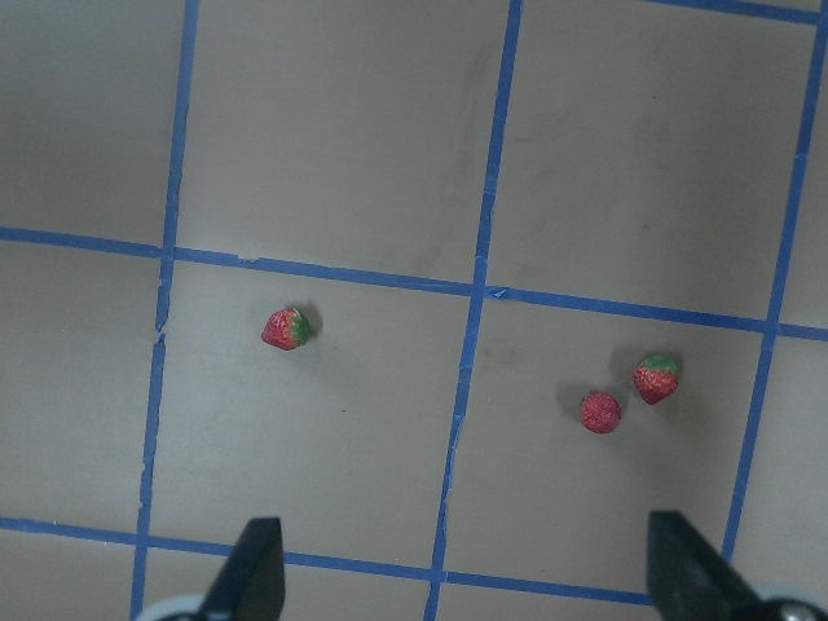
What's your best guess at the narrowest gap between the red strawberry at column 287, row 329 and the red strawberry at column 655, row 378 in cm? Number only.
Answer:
25
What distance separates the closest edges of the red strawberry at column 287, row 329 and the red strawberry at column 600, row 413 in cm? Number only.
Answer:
22
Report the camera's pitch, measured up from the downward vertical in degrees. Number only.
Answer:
5
